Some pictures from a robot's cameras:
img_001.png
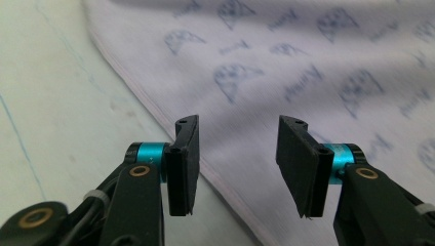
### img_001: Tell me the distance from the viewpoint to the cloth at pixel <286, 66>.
Around 6.0 inches

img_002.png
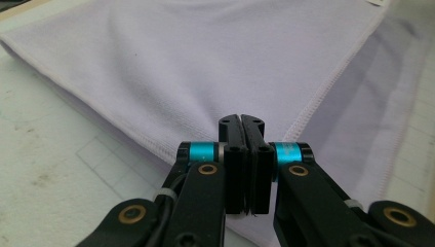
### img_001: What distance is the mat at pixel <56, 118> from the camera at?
Around 5.5 inches

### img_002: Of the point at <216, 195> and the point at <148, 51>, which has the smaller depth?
The point at <216, 195>

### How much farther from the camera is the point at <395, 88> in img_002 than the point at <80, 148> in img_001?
3.8 inches

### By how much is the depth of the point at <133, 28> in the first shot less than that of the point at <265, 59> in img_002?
2.0 inches

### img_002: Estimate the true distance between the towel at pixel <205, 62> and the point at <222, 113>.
Around 2.8 inches

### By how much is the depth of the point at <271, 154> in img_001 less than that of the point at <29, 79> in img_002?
4.2 inches

